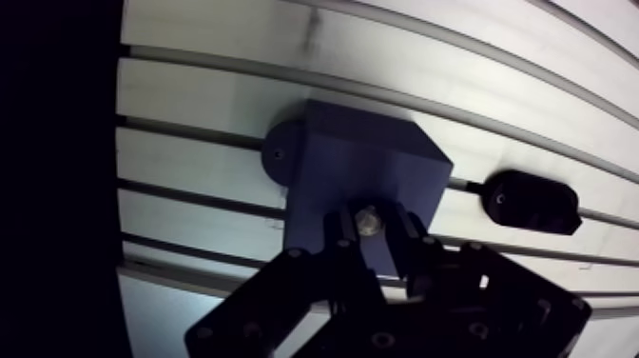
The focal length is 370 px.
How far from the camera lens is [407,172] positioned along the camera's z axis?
0.173 metres

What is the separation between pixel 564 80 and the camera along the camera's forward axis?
22.4 cm

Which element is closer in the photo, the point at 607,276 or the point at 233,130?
the point at 233,130

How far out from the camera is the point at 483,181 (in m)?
0.255

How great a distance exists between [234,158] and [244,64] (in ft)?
0.210

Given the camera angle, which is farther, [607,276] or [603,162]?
[607,276]

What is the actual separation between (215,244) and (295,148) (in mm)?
108

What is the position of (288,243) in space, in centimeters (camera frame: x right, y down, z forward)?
(-0.9, 3.2, 19.2)

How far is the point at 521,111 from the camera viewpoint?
0.755ft

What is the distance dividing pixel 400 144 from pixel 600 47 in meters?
0.206

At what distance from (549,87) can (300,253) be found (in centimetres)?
22.6

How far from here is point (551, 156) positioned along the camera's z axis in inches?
9.65

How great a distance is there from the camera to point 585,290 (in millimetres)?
321

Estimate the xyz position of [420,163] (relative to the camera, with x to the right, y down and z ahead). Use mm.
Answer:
(56, -9, 171)

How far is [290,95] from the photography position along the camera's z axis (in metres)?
0.227

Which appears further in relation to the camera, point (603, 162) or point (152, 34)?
point (603, 162)

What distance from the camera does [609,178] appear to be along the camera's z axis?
25.5cm

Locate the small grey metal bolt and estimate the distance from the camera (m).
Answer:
(366, 219), 0.176 m
